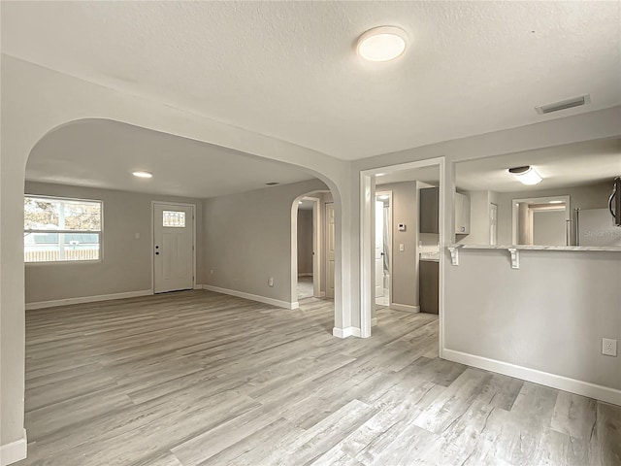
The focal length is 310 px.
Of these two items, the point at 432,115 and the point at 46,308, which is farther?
the point at 46,308

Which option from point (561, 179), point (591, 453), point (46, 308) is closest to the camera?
point (591, 453)

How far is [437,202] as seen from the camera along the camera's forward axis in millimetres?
5277

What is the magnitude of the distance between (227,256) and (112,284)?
2.43 meters

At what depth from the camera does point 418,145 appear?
3.42 metres

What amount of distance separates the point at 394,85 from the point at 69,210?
672 cm

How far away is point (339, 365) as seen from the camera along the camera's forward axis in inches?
124

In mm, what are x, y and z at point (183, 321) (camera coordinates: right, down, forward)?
(-1974, 1384, 4863)

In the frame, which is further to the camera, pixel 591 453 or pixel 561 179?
pixel 561 179

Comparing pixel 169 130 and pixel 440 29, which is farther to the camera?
pixel 169 130

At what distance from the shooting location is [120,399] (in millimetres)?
2506

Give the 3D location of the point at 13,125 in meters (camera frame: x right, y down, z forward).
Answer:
(-1.64, -0.59, 1.72)

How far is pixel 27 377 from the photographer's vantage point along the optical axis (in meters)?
2.88

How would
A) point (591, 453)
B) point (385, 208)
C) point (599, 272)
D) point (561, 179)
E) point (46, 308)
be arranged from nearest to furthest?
point (591, 453)
point (599, 272)
point (561, 179)
point (46, 308)
point (385, 208)

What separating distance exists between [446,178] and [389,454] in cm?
253

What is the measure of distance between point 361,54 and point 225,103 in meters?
1.11

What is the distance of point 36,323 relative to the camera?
4.66m

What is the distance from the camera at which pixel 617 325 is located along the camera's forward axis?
242 centimetres

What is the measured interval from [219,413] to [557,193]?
529 centimetres

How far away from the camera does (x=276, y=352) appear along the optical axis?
11.5 ft

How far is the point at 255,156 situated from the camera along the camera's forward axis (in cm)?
304

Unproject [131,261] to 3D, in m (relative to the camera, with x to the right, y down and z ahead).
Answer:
(-3.96, 0.63, 6.90)

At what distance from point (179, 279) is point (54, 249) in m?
2.55
